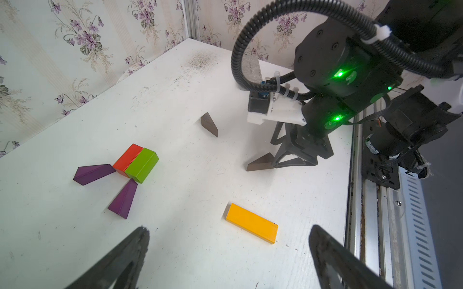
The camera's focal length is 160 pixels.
Query: Any idea how wide the green block located at x=147, y=159 is?
1. 3.8 centimeters
2. 7.3 centimeters
Result: 1.
Query: Need depth of the purple triangular wedge located at x=121, y=204 from the camera.
1. 28.4 centimeters
2. 13.9 centimeters
Result: 1.
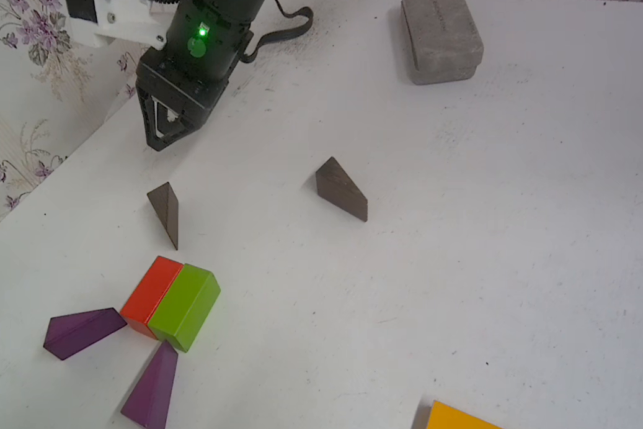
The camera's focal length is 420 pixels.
Query: Need depth of the green block located at x=183, y=309 from the camera.
1. 15.5 centimeters
2. 33.8 centimeters
3. 73.4 centimeters
Result: 2.
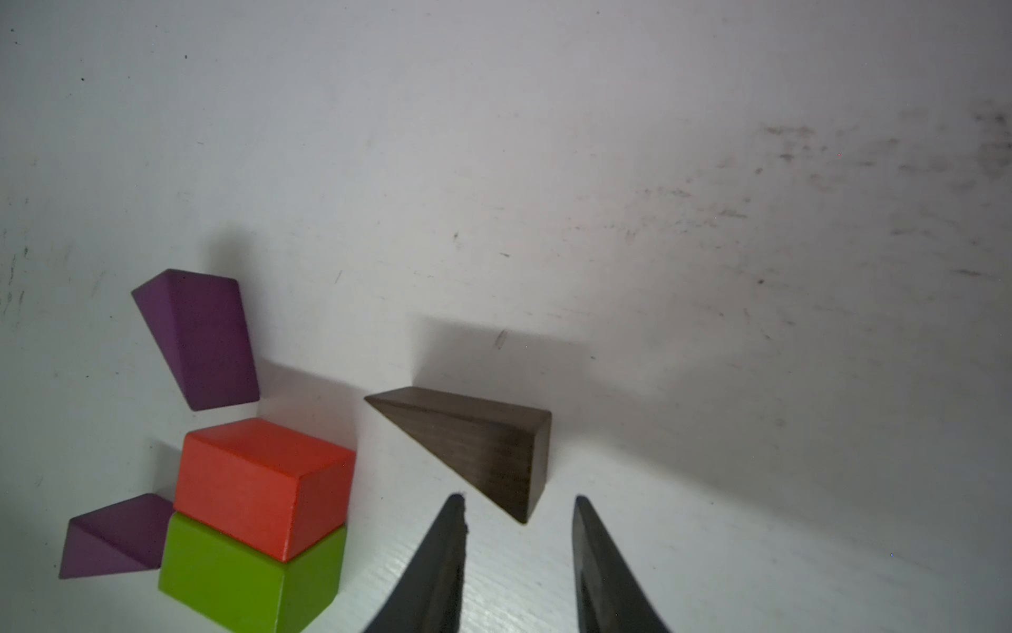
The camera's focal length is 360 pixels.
Query: Need depth of the red block located at x=265, y=480 from the camera.
1. 8.2 centimeters
2. 5.3 centimeters
3. 12.7 centimeters
Result: 3.
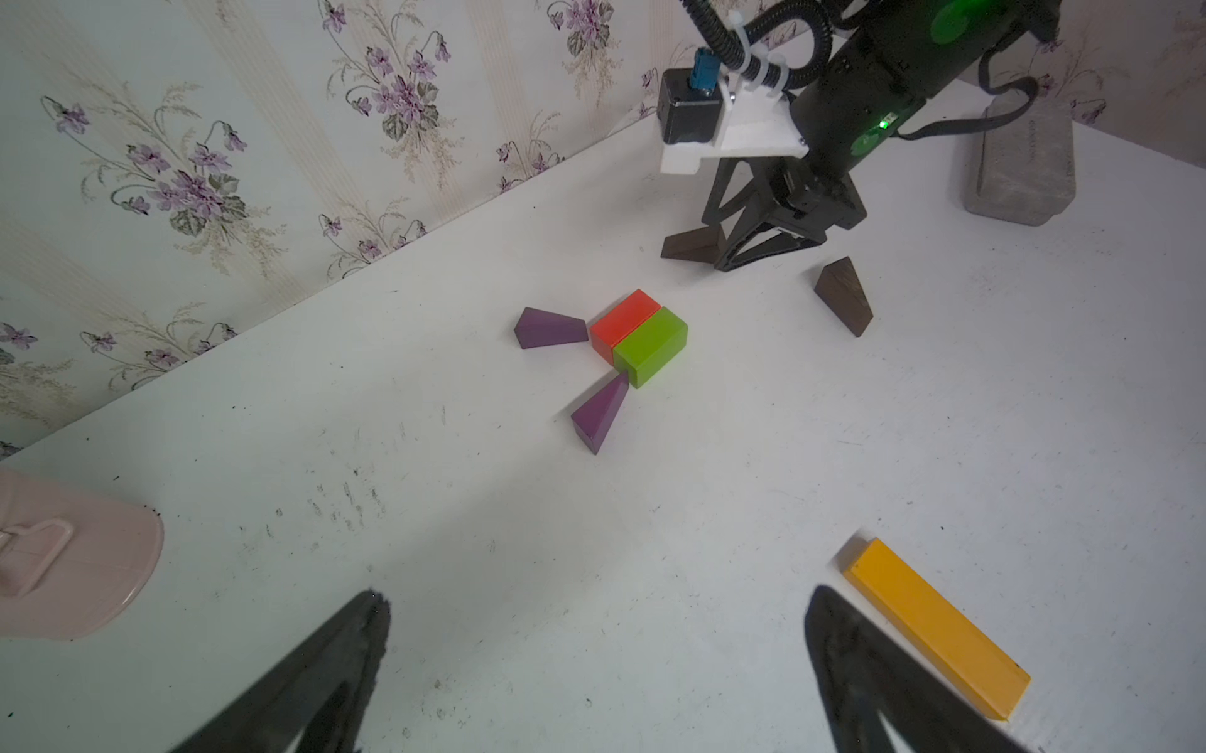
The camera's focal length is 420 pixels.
Query: Need depth of the red block located at x=638, y=307 from the camera.
1. 36.8 centimeters
2. 18.4 centimeters
Result: 1.
